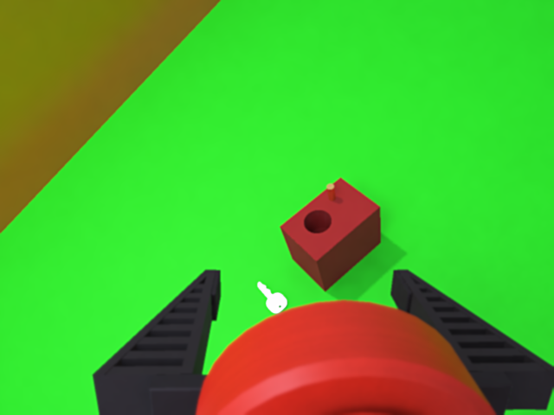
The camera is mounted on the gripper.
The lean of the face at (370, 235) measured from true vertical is 0°.
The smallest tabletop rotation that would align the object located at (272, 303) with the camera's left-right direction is 51°.
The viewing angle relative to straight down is 37°.
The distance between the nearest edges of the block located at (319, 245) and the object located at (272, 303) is 4 cm.
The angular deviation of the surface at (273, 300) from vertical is 89°.
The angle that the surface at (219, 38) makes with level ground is 0°.
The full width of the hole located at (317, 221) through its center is 3 cm.
